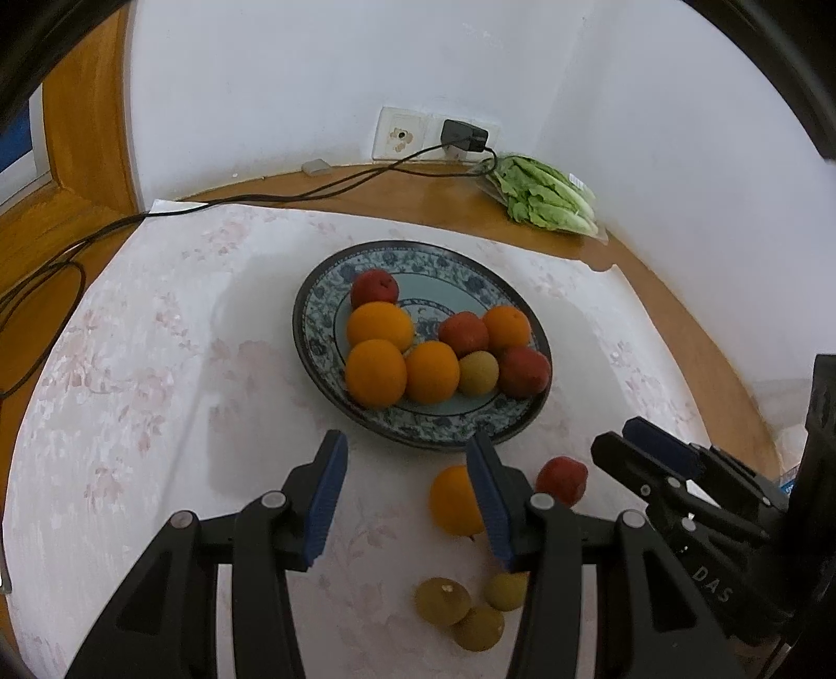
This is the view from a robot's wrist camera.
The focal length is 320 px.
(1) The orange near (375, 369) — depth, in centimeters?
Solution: Approx. 15.2 centimeters
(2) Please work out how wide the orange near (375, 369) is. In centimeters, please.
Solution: Approx. 3.0 centimeters
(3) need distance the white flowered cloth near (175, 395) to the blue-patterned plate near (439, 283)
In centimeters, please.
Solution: Approx. 20.6 centimeters
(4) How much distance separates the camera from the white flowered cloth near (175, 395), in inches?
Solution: Approx. 5.9 inches
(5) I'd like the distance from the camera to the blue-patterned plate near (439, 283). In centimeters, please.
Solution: Approx. 25.2 centimeters
